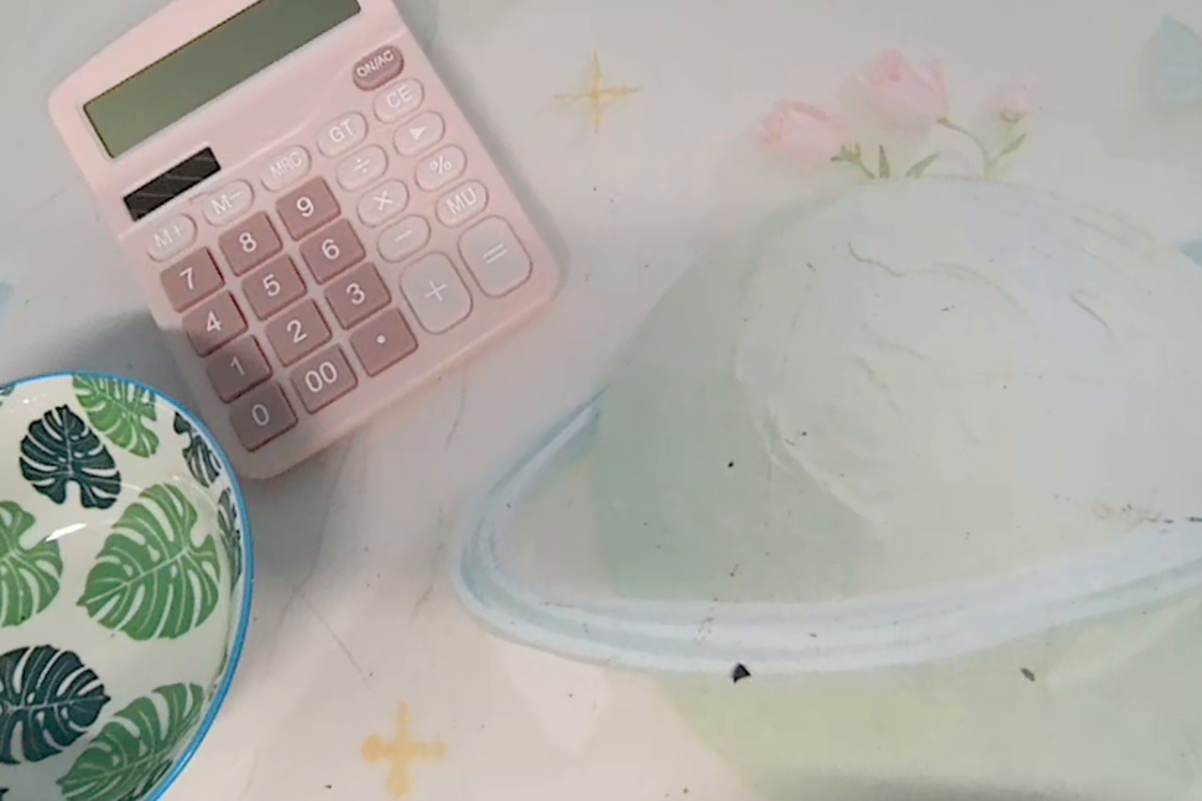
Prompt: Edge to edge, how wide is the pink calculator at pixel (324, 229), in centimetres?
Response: 11.6

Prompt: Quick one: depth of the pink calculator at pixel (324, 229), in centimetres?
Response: 31.4

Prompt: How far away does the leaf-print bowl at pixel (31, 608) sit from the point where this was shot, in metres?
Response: 0.297

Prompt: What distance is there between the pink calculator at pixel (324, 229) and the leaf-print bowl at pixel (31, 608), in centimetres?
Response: 14.0

